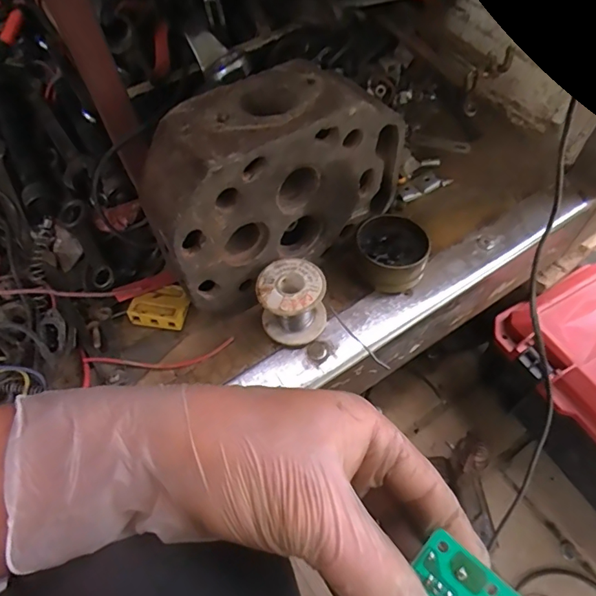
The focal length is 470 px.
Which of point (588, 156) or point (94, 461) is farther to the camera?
point (588, 156)

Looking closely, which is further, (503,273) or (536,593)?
(536,593)

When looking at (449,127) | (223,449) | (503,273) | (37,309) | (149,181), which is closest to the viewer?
(223,449)

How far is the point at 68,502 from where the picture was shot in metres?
0.16

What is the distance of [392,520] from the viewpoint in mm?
207

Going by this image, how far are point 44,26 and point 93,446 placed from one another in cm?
52.8

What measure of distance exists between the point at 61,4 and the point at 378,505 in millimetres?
368

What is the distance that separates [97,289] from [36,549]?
26.9cm

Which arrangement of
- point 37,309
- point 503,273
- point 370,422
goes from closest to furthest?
point 370,422, point 37,309, point 503,273

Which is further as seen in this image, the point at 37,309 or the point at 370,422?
the point at 37,309

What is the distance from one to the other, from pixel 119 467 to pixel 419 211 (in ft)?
1.28

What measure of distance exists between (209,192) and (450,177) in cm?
29.3

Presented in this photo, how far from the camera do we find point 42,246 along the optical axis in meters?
0.42

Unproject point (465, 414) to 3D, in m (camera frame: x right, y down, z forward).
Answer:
(0.238, 0.165, 0.668)

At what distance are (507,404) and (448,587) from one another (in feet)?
1.70

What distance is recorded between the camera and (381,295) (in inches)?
16.52

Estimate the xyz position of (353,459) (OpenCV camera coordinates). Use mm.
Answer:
(21, 61, 178)

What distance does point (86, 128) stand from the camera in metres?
0.48

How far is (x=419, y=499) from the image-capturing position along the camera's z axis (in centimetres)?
19.2

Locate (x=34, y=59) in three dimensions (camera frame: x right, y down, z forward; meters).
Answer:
(-0.309, -0.280, 0.551)

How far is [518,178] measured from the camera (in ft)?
1.59

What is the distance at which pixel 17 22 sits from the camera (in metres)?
0.53

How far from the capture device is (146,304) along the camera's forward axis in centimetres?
40.7
